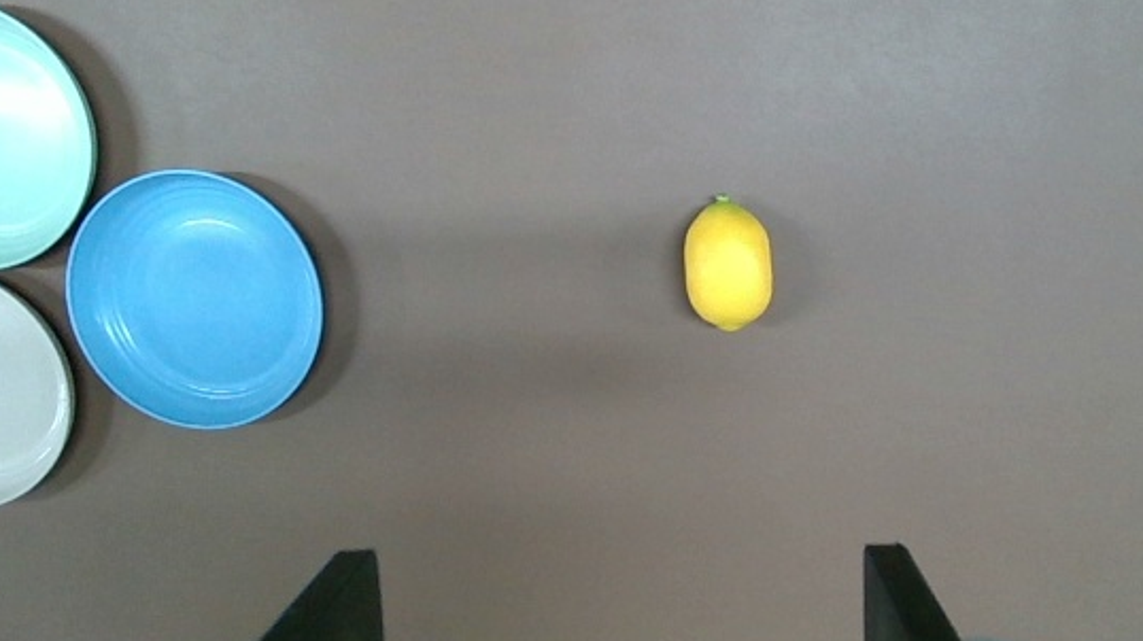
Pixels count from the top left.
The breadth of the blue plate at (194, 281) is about 0.196 m.
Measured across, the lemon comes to 0.057 m.
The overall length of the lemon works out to 0.089 m.
